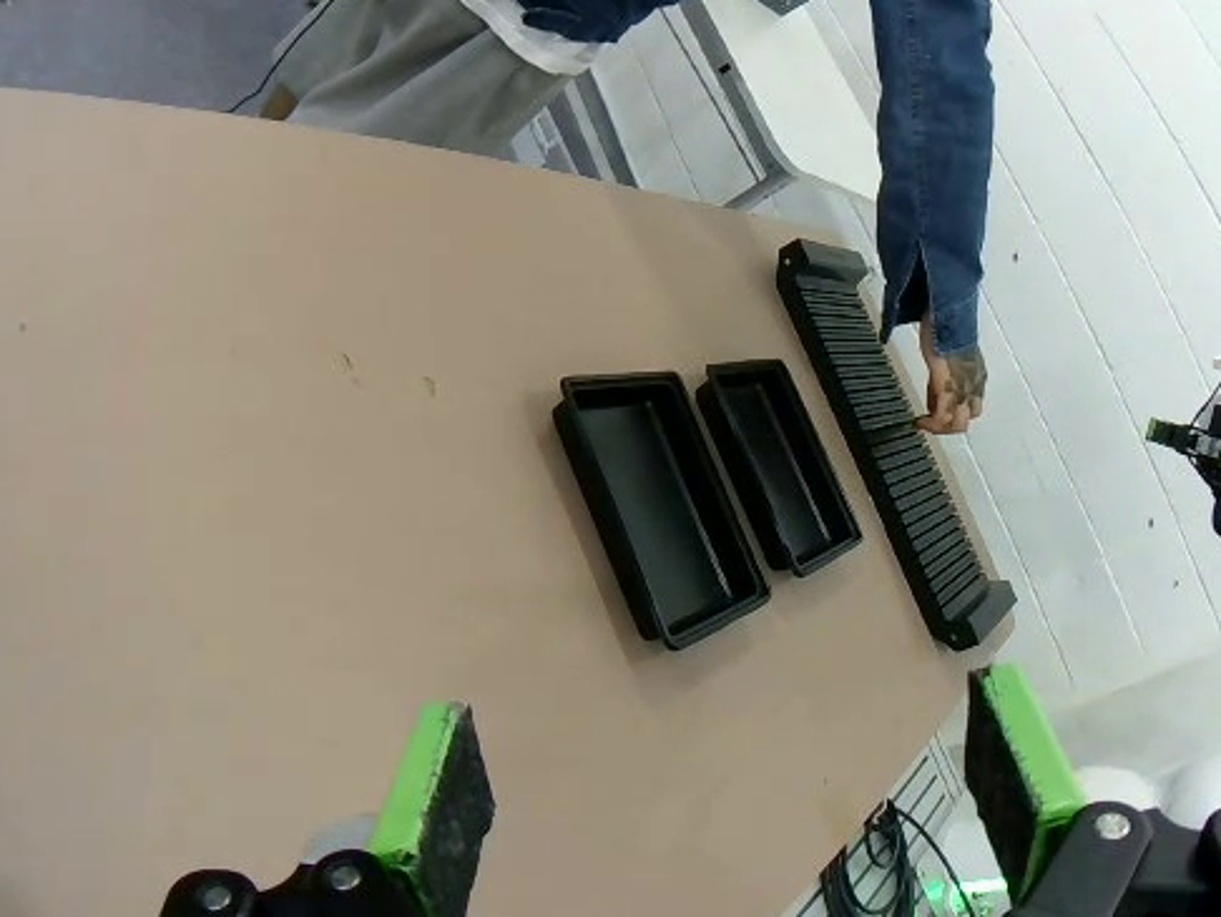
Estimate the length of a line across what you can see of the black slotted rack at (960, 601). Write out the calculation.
Actual size ≈ 47.0 cm
Edges: (804, 242), (983, 638)
Size in pixels = sqrt((983 - 804)^2 + (638 - 242)^2) = 435 px
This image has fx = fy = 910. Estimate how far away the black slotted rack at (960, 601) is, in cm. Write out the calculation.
Distance = focal length * actual size / size in pixels = 910 * 47.0 / 435 = 98.3 cm
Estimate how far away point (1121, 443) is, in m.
1.904
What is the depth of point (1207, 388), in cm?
179.2
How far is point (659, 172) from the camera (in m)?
2.443
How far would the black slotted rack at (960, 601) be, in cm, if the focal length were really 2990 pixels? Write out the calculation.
Distance = focal length * actual size / size in pixels = 2990 * 47.0 / 435 = 323.1 cm
